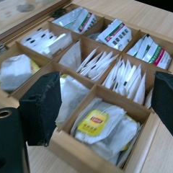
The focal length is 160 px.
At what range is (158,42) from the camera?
0.249 meters

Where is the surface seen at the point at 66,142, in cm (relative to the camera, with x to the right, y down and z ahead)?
(-1.8, 5.0, 14.2)

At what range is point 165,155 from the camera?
0.204m

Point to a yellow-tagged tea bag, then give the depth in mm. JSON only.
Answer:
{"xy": [97, 122], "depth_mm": 167}

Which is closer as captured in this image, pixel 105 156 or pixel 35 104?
pixel 35 104

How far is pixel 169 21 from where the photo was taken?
1.355ft

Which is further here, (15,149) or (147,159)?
(147,159)

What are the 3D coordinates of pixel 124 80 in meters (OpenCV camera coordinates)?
(0.048, -0.008, 0.195)

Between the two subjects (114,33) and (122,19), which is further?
(122,19)

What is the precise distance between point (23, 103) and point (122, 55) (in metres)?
0.176

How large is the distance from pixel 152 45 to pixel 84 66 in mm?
118

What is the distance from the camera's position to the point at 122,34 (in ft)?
0.826

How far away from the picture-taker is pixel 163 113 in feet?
0.273

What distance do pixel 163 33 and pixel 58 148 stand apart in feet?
1.211

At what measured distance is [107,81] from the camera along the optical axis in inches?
7.29

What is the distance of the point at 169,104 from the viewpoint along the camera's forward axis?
0.076m

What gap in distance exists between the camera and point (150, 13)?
1.448 ft

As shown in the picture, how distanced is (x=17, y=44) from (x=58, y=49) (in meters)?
0.058
